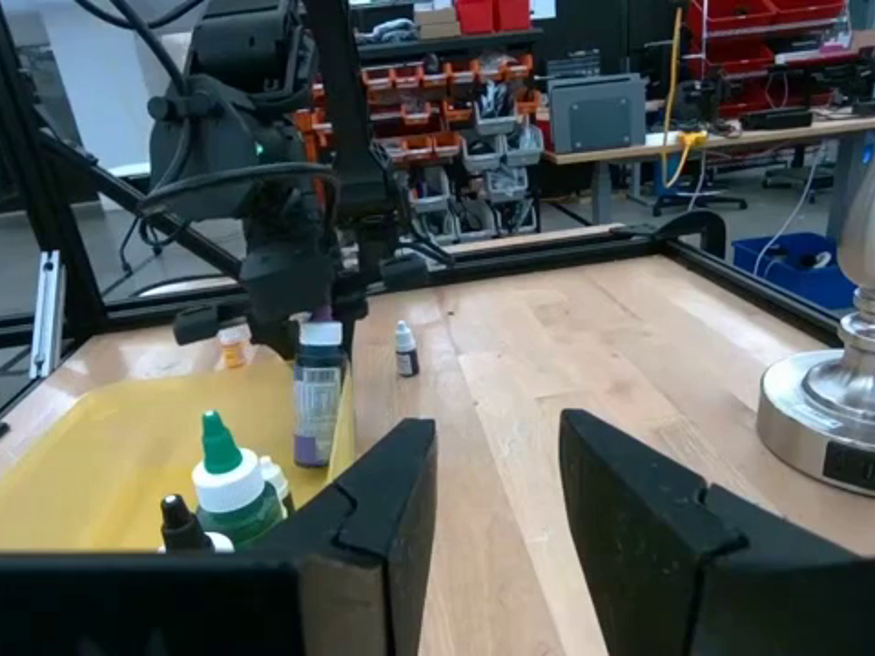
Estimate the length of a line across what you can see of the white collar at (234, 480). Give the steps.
Real span ≈ 2.6 cm
Endpoints: (197, 493), (261, 472)
Span in the image = √((261 - 197)² + (493 - 472)²) = 67 px
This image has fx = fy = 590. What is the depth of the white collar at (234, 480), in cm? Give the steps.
Distance from the camera = focal length × real span / span in the image = 590 × 2.6 / 67 = 22.9 cm
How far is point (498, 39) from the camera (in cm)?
215.8
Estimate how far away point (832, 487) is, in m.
0.334
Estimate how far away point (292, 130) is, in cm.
38.3
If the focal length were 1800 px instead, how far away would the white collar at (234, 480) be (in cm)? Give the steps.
Distance from the camera = focal length × real span / span in the image = 1800 × 2.6 / 67 = 69.9 cm
